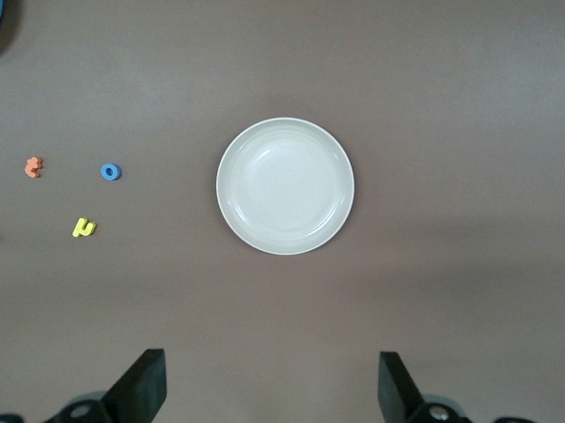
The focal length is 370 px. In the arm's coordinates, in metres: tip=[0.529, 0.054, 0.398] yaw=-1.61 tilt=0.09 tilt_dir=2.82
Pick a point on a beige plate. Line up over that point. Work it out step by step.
Beige plate: at (286, 185)
Spot straight below the gripper: (296, 214)
Offset right in the image ≈ -0.014 m
Offset up in the image ≈ 0.043 m
Image right, in the arm's axes = (cos(yaw), sin(yaw)) = (cos(-1.61), sin(-1.61)) = (-0.039, -0.999)
Image up, in the arm's axes = (-sin(yaw), cos(yaw)) = (0.999, -0.039)
Move = offset right × image right + offset up × image up = -0.014 × (-0.039, -0.999) + 0.043 × (0.999, -0.039) = (0.044, 0.012) m
Target = tip + move = (0.529, 0.054) + (0.044, 0.012) = (0.573, 0.066) m
Distance to move = √(0.044² + 0.012²) = 0.046 m
Lined up before moving (within 0.02 m)? 0.046 ≥ 0.02, so no
